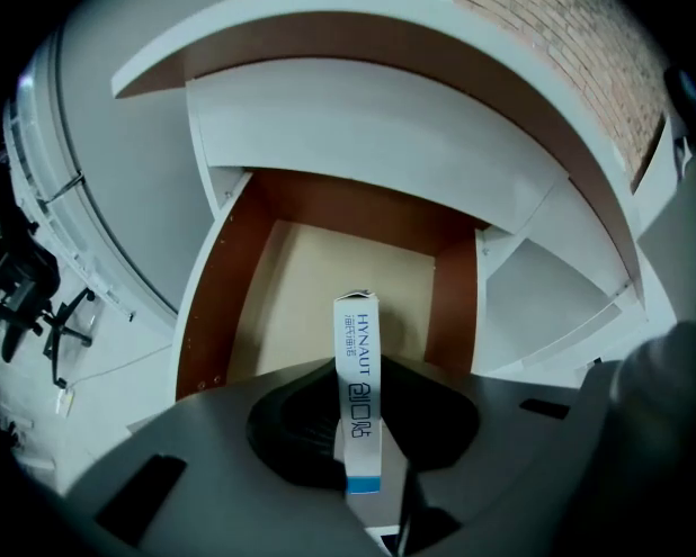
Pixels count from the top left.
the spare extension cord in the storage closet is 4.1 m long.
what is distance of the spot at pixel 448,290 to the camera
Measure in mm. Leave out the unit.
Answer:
204
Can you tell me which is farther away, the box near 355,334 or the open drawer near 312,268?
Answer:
open drawer
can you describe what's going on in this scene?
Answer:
a gripper is holding a slim white box with blue printing over an open, empty-looking drawer in white furniture. the drawer has reddish-brown inner sides and a pale bottom. there's a black wheeled chair off to the left and a brick-patterned surface at the top right.
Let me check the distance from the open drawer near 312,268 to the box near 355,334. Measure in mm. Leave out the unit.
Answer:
184
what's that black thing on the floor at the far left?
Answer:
a wheeled office chair
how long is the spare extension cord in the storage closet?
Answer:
4.1 m
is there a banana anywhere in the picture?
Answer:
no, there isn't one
